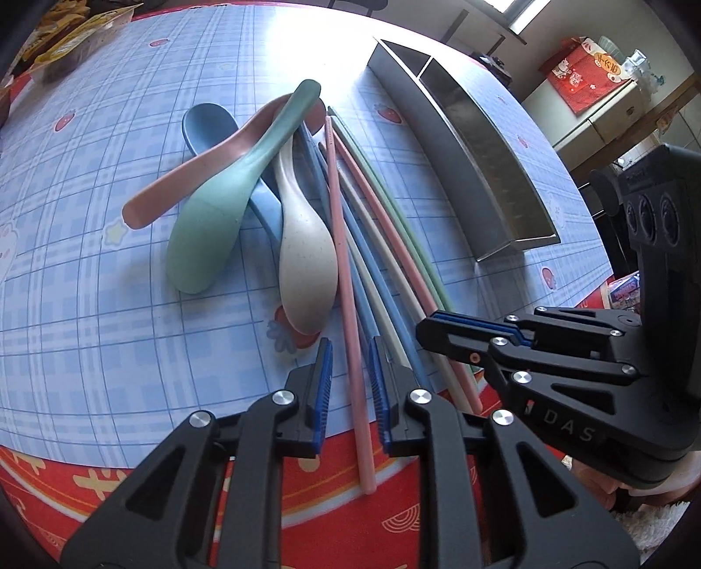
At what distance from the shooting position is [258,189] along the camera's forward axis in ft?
0.413

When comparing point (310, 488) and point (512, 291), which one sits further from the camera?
point (512, 291)

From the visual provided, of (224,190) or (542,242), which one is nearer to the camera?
(224,190)

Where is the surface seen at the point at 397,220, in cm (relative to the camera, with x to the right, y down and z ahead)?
(2.9, -3.8, 16.5)

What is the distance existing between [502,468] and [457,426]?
0.062ft

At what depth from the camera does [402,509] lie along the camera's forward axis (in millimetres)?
112

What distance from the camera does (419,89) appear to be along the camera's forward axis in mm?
189

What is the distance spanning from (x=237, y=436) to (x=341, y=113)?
229 mm

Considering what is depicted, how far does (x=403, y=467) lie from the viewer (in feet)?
0.399

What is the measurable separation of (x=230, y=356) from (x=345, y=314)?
0.191 feet

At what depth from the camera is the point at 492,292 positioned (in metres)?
0.186

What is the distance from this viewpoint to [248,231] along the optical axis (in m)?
0.136

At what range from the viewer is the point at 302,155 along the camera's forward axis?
16.0 cm

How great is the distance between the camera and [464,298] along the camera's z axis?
17.3 centimetres

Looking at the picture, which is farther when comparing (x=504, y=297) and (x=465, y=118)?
(x=465, y=118)

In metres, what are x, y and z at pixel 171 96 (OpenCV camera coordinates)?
(-0.146, -0.151, 0.145)

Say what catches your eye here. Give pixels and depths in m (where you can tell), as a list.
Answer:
- pastel spoons [307, 258]: 0.118 m
- blue plaid tablecloth [88, 285]
- pink chopstick [340, 245]: 0.136 m

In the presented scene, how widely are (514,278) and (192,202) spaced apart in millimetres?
238
